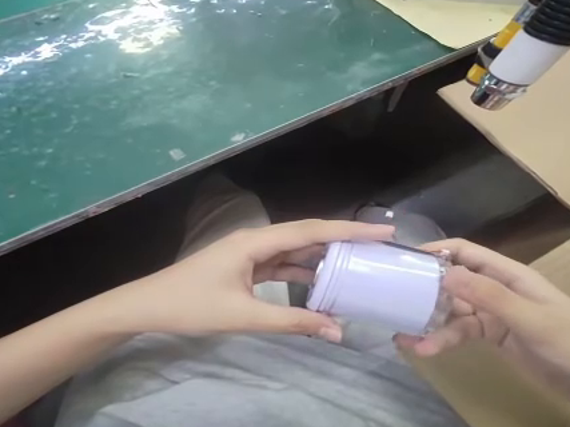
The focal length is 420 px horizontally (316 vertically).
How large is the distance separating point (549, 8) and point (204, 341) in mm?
441

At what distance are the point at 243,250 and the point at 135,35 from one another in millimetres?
269

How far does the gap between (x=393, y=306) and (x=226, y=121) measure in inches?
7.85

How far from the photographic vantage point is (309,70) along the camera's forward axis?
32.5 centimetres

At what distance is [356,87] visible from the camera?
324 mm

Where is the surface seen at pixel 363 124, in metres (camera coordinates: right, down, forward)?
(0.189, -0.289, 0.991)

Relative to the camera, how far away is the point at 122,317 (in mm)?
225

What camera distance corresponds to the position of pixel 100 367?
0.41 m

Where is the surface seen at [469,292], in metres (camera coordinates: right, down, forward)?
(0.086, 0.047, 0.211)

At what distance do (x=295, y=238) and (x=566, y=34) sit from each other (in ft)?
0.60

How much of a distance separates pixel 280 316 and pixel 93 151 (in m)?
0.20

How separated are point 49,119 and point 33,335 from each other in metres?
0.20

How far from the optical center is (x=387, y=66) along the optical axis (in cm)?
33.2

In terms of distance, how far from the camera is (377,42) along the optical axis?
0.34 meters

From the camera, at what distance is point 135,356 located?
1.338 feet

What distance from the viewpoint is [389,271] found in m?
0.22

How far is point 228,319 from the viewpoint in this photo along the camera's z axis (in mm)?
221

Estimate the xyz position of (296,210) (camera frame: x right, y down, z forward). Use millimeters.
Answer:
(29, -17, 1114)
